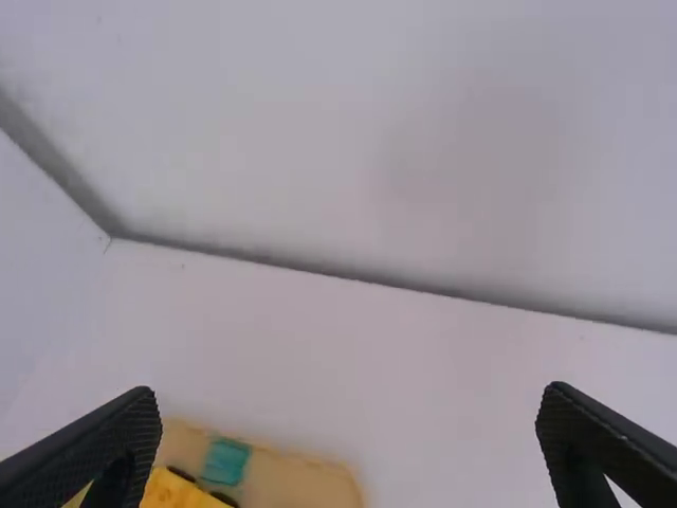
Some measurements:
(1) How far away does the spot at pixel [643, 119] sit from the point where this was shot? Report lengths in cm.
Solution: About 26.4 cm
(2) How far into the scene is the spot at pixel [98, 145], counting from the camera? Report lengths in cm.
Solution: About 43.2 cm
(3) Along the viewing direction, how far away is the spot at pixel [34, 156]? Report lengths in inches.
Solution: About 17.7 in
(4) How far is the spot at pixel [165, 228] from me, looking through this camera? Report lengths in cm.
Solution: About 54.6 cm
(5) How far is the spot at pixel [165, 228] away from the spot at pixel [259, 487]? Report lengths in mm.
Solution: About 343 mm
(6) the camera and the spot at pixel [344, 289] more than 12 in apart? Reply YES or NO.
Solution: YES
